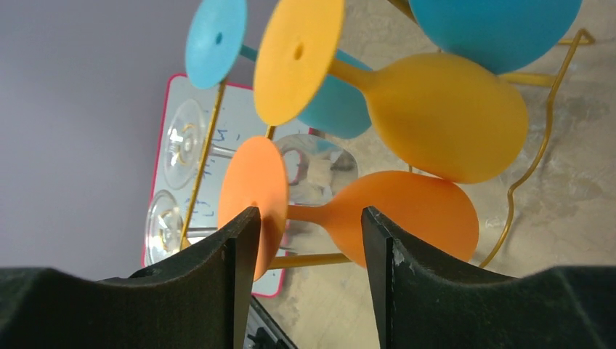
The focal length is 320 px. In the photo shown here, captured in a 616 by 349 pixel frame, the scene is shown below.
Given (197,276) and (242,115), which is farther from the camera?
(242,115)

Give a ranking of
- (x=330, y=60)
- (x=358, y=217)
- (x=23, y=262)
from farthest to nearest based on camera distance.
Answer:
(x=23, y=262) → (x=358, y=217) → (x=330, y=60)

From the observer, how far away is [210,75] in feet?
0.699

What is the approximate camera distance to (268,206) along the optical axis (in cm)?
14.4

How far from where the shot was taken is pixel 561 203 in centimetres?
33.2

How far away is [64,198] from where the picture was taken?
600mm

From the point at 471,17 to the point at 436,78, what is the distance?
0.040 metres

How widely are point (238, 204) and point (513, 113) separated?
0.596 feet

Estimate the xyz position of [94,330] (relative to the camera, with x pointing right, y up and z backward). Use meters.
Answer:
(-0.029, -0.020, -0.041)

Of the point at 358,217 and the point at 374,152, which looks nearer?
the point at 358,217

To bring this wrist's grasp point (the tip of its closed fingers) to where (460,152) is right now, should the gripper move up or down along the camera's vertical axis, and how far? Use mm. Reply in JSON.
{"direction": "up", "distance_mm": 32}

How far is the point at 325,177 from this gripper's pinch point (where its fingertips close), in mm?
170

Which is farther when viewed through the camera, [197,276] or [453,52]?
[453,52]

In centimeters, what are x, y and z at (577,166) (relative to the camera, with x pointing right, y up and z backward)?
(27.5, 1.3, -32.5)

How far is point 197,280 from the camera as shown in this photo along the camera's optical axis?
7.1cm

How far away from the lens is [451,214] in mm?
211

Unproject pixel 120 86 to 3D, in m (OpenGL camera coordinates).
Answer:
(-0.377, 0.181, -0.608)

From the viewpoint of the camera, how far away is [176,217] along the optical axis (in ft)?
0.796

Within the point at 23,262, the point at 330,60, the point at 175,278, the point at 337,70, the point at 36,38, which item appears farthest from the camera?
the point at 23,262

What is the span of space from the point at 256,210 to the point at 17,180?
25.75 inches

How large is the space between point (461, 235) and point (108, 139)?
65.8 centimetres

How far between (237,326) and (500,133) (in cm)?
19.0

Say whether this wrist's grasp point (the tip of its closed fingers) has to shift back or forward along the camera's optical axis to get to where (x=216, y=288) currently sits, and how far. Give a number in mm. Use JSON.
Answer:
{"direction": "back", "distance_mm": 69}

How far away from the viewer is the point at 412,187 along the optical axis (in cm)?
20.5

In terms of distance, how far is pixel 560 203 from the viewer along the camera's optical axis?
1.090ft

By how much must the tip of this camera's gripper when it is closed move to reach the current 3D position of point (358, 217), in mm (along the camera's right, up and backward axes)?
(27, -6, -32)

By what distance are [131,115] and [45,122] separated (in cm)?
13.8
